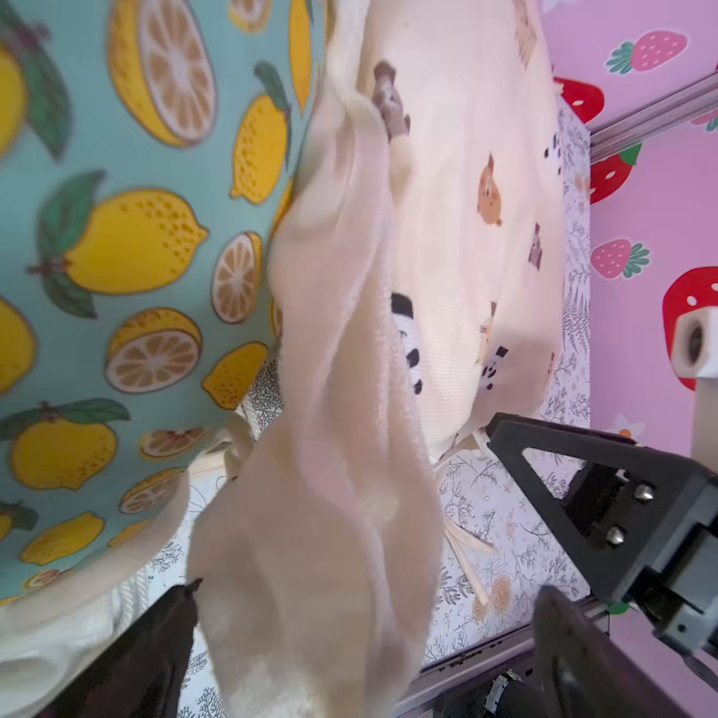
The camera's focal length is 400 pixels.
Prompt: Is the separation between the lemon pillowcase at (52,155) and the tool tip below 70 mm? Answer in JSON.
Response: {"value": false}

